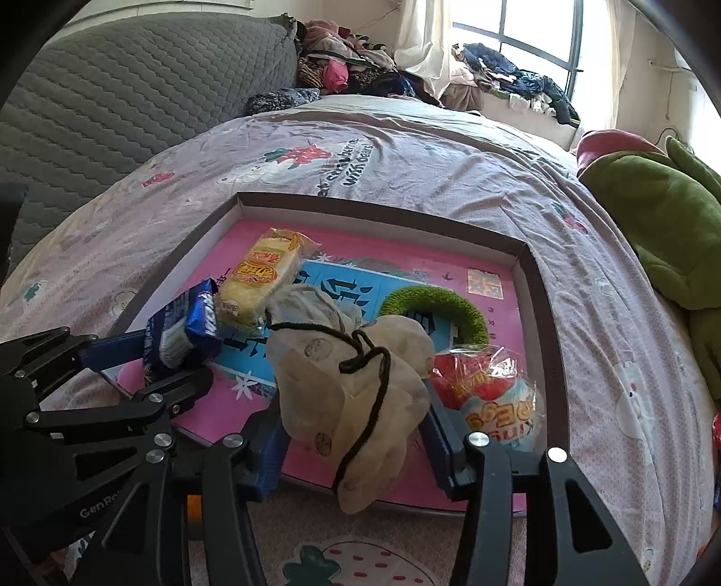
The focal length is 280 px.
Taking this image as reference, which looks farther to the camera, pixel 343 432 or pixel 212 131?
pixel 212 131

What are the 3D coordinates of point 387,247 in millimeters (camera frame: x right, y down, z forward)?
(26, -61, 241)

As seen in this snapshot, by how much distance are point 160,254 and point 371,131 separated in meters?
0.47

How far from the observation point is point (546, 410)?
13.4 cm

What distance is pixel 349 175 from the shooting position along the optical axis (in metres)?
0.34

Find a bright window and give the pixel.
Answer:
[536,31]

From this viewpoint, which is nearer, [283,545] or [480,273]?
[283,545]

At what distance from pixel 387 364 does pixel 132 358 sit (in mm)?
166

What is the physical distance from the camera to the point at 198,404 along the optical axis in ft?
0.47

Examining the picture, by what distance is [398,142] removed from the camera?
1.438 feet

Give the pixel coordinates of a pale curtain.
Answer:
(423, 27)

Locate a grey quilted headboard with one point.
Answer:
(134, 85)

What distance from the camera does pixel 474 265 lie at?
23.0 cm

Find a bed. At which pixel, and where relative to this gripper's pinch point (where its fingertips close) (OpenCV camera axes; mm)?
(450, 153), offset (168, -331, 294)

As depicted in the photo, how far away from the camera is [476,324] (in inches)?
6.60

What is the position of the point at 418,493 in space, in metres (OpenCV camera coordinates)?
(0.031, 0.092, 0.119)

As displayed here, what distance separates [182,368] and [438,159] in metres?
0.46

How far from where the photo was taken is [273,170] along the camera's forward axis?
13.65 inches

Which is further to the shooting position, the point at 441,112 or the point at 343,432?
the point at 441,112

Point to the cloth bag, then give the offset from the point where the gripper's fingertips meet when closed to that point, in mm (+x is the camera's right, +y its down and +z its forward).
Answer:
(356, 386), offset (-2, -13, -42)

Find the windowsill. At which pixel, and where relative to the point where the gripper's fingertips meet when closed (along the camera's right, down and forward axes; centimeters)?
[527, 119], offset (149.5, -176.7, 150.4)

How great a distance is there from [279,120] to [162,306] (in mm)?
644

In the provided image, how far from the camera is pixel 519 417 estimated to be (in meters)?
0.10
